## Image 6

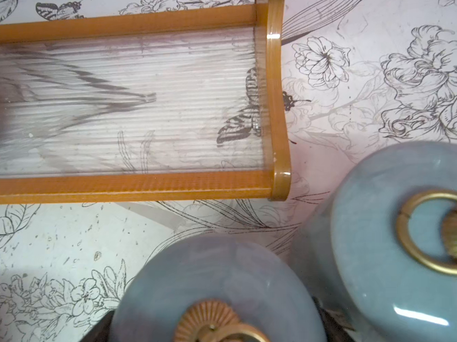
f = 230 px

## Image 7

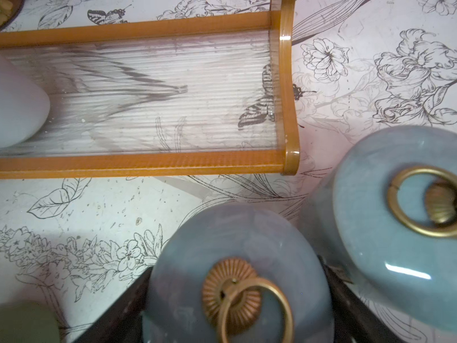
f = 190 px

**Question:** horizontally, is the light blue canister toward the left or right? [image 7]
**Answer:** right

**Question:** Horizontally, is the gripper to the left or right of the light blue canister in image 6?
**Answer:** left

